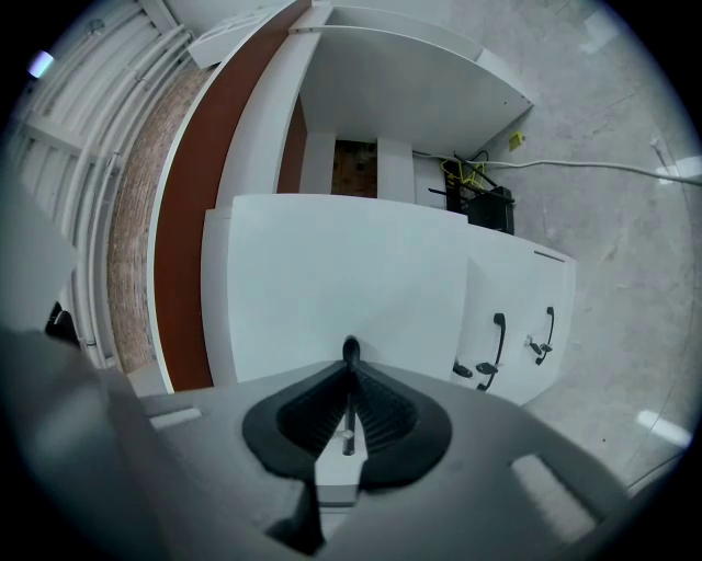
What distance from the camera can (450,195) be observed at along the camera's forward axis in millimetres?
625

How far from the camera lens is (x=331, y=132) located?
506 millimetres

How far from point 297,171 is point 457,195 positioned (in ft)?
2.226

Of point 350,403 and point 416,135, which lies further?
point 416,135

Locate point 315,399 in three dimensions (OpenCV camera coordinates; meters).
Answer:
(-0.017, 0.057, 0.069)

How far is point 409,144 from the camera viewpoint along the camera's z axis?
21.28 inches

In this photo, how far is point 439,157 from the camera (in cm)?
57.8

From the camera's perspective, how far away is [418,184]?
0.615 meters

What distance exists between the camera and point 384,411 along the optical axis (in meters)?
0.069

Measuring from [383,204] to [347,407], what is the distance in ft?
0.456

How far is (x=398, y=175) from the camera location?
557 mm

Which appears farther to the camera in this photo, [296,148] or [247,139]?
[296,148]

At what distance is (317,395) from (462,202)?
0.833 m

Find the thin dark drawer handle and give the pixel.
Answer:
(348, 350)

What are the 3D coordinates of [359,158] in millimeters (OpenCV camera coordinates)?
(39, -520, 608)

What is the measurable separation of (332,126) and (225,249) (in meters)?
0.629

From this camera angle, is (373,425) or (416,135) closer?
(373,425)

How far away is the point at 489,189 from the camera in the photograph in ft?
1.489
